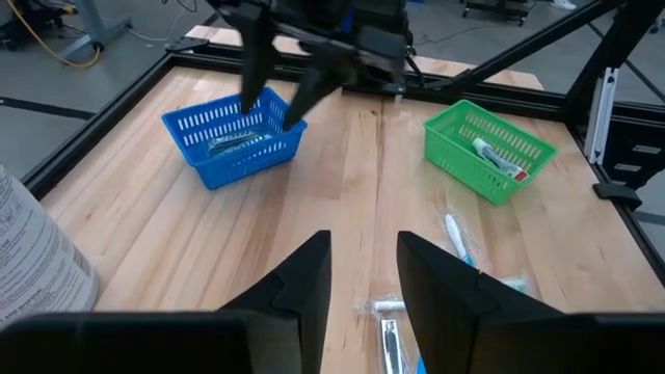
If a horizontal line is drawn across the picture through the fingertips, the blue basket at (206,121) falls above it.
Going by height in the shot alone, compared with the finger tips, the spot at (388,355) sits lower.
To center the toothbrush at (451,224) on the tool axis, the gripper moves 13.1 cm right and 12.4 cm down.
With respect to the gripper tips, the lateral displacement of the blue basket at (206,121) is 18.8 cm left.
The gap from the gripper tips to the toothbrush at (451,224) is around 32.9 cm.
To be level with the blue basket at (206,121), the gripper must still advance 36.5 cm.
